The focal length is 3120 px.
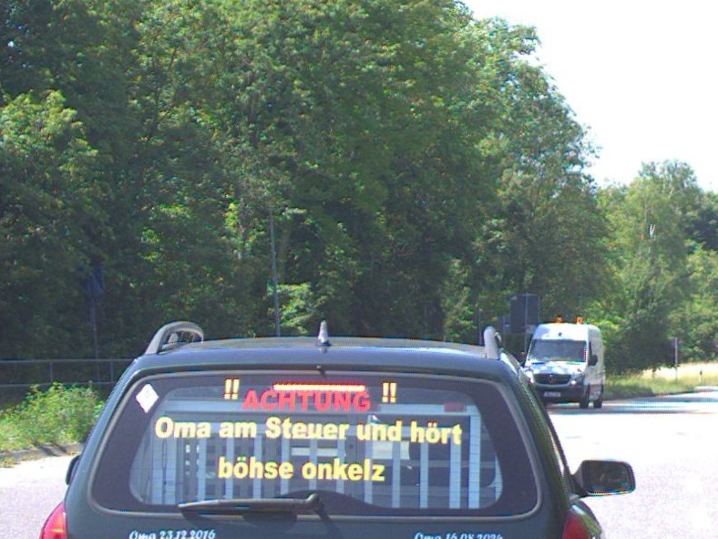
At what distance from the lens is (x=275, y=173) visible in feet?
263

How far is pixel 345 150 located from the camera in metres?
77.9

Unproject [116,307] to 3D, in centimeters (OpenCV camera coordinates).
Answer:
(-540, 85, 6980)

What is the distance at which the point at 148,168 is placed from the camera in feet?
237

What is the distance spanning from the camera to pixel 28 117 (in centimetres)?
6761

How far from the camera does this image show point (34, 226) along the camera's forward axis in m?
63.5

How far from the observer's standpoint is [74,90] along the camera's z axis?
6813 centimetres

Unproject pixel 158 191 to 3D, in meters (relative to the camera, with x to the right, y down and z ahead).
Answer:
(-4.70, -1.82, 73.50)

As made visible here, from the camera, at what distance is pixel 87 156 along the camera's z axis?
66748mm

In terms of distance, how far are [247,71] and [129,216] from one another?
38.6 feet

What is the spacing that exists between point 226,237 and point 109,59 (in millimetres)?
6239

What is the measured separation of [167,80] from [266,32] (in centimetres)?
333

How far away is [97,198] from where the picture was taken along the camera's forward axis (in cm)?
6681

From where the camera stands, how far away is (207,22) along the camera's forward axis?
3080 inches

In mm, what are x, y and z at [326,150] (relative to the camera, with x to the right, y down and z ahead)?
(-796, -2903, 76462)

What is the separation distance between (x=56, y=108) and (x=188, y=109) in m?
10.5
